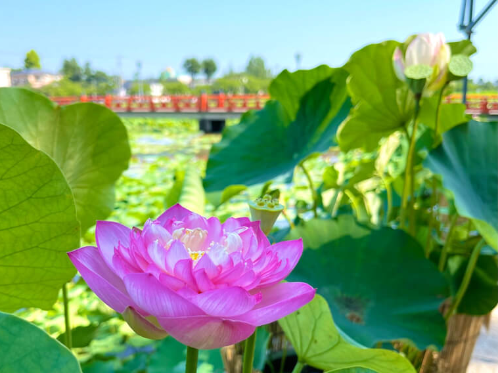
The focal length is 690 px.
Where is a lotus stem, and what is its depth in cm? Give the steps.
Pixel: (410, 171)
Edges: (403, 229), (416, 96)
Size in pixels = sqrt((416 - 403)^2 + (229 - 96)^2) = 134 px
Actual size: about 22.4 cm
Depth = focal length * actual size / size in pixels = 690 * 22.4 / 134 = 115.3 cm
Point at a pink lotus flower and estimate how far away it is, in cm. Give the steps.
Pixel: (192, 276)
Edges: (72, 262), (315, 291)
Size in pixels = sqrt((315 - 72)^2 + (291 - 262)^2) = 245 px
Actual size: about 19.0 cm
Depth = focal length * actual size / size in pixels = 690 * 19.0 / 245 = 53.5 cm
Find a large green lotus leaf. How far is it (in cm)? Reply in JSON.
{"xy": [347, 353], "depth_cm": 72.3}
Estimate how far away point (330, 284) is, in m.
1.067
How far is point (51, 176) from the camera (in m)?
0.668
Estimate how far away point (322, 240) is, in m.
1.079
